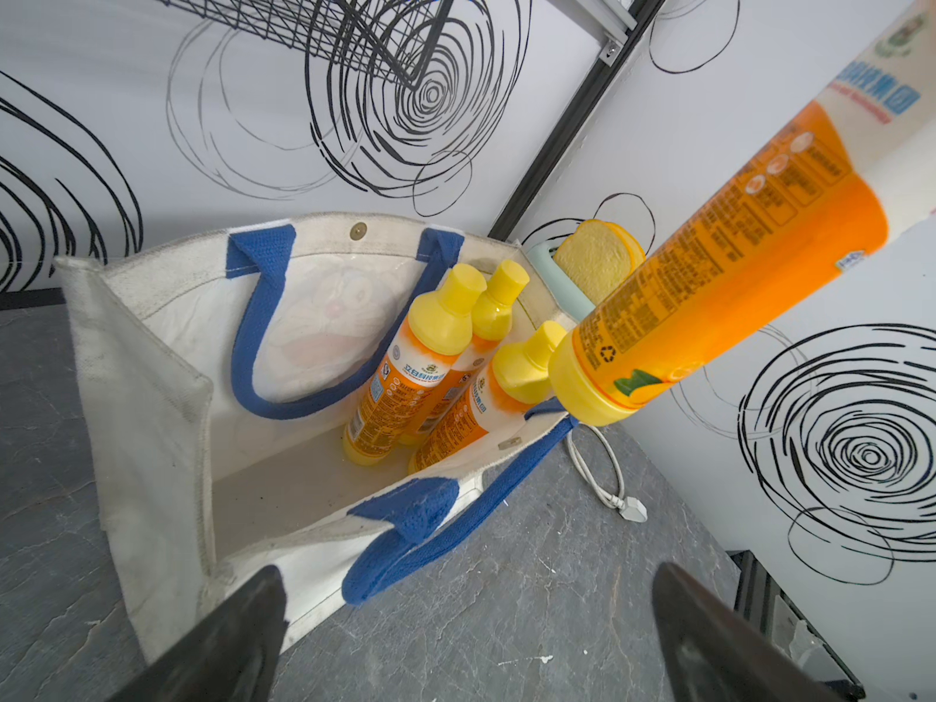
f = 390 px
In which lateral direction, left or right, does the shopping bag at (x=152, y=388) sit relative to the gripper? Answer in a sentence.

With the gripper as reference, the shopping bag at (x=152, y=388) sits to the left.

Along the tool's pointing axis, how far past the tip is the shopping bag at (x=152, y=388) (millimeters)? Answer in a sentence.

Looking down the gripper's axis, the fingertips are behind the shopping bag at (x=152, y=388) by 77 mm.

